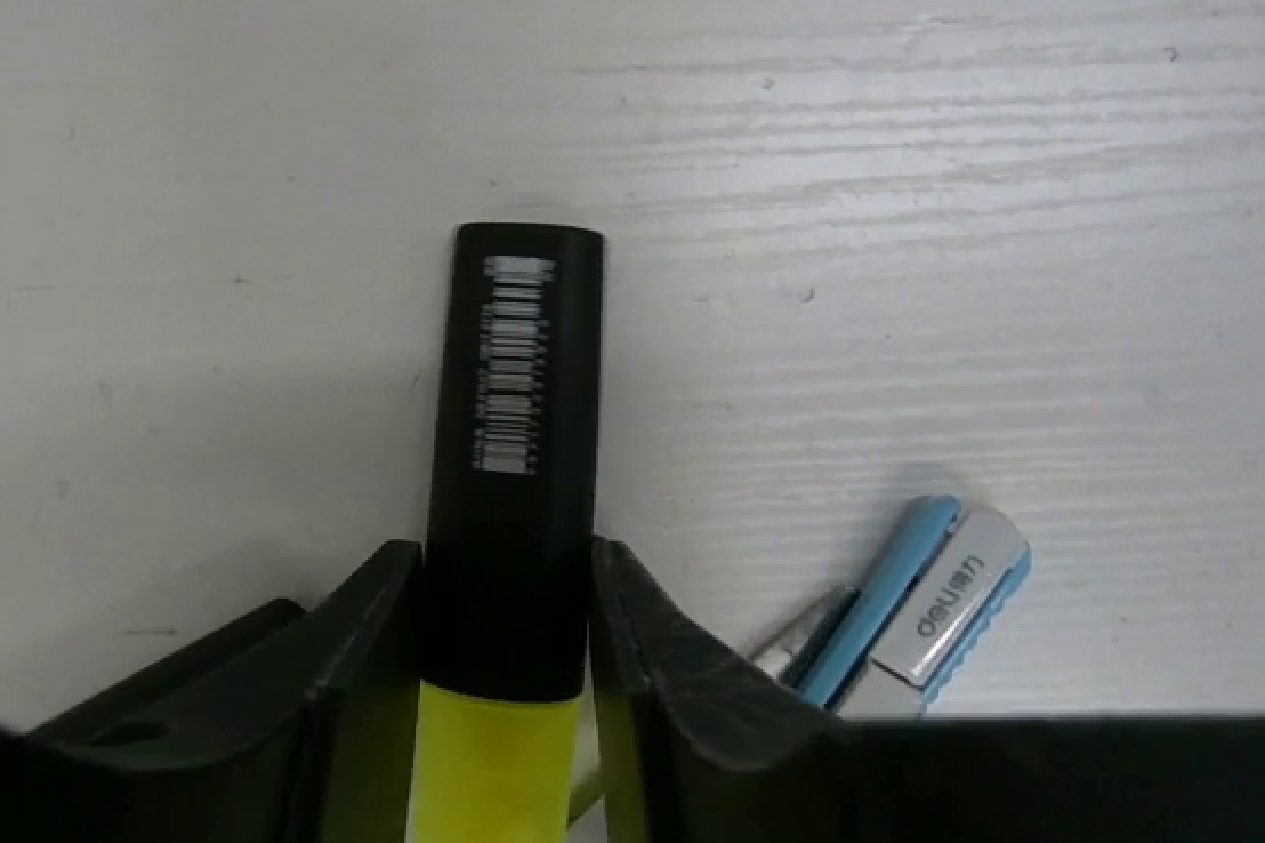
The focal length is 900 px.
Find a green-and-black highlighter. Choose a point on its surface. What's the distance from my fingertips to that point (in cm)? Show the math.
Where the fingertips would meet: at (505, 558), depth ≈ 14.9 cm
Green-and-black highlighter: at (512, 515), depth ≈ 13.3 cm
Ahead = object depth - fingertip depth = 13.3 - 14.9 = -1.6 cm
Right of the fingertips ≈ 0.2 cm
Down from the fingertips ≈ -0.8 cm
Distance = √(ahead² + right² + down²) = √((-1.6)² + 0.2² + (-0.8)²) = 1.8 cm
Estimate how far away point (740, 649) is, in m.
0.15
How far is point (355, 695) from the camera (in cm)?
8.3
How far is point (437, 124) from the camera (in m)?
0.14
